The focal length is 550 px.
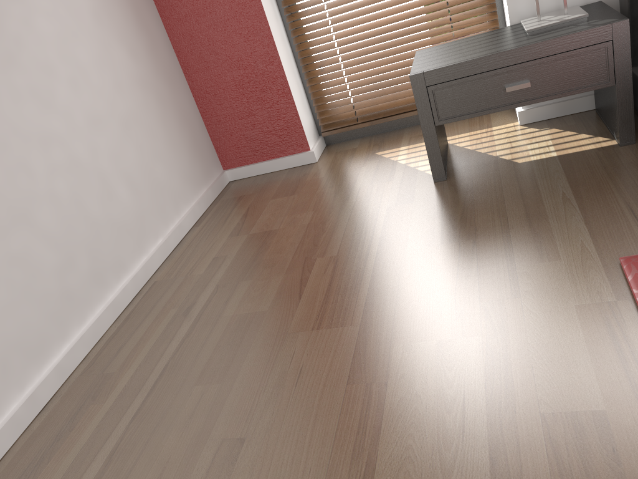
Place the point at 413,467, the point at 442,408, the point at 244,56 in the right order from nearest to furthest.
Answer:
the point at 413,467, the point at 442,408, the point at 244,56

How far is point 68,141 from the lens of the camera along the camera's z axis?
6.26 ft

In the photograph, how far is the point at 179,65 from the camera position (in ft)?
8.80

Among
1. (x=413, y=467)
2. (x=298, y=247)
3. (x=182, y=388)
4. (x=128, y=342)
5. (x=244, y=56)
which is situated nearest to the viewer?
(x=413, y=467)

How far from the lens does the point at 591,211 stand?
1.63 metres

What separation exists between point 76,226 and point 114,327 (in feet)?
1.21

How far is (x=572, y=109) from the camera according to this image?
7.55ft

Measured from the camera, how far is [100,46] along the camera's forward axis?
7.05ft

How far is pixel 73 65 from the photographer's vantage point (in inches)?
78.4

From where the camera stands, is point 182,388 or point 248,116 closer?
point 182,388

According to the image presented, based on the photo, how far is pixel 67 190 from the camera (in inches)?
73.4

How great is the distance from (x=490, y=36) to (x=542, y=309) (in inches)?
48.3

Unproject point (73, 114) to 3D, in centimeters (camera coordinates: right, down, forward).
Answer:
(-87, -44, 195)

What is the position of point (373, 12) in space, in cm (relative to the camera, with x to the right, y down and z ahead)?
(26, -107, 261)

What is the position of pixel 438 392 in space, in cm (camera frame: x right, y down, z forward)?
(26, 33, 120)

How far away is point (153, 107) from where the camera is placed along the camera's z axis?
2421mm

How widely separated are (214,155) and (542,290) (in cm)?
193

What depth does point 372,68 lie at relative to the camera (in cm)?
267

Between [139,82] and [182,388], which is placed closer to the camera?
[182,388]

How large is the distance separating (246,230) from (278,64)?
840mm

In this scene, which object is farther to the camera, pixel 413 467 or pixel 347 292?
pixel 347 292

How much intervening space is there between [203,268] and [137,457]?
2.93 feet

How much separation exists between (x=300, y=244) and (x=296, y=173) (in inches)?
31.0
